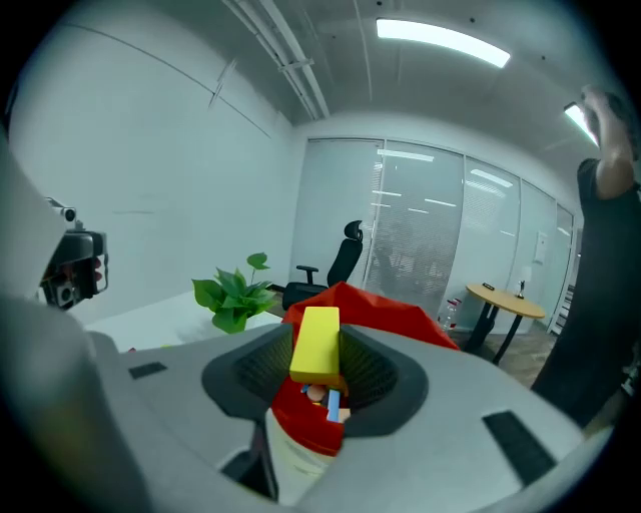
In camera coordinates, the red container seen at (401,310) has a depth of 15.8 centimetres.
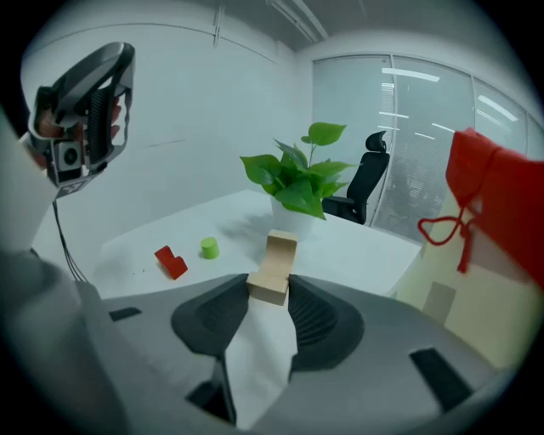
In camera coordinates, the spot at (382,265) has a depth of 19.1 centimetres.
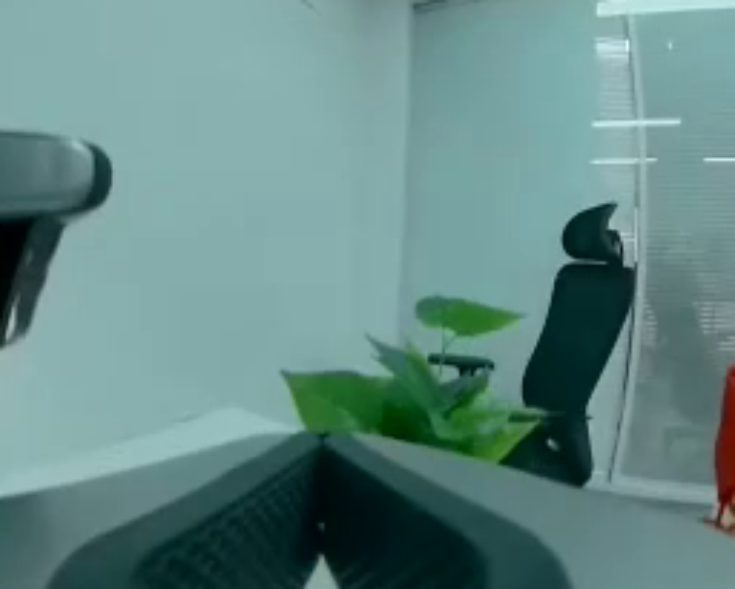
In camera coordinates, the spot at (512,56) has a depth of 185.5 centimetres.
